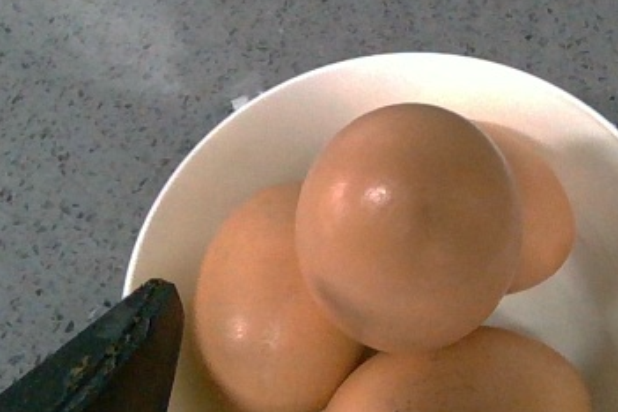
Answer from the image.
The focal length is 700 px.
The straight-line distance between the gripper tips and the white bowl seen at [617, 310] is 73 mm.
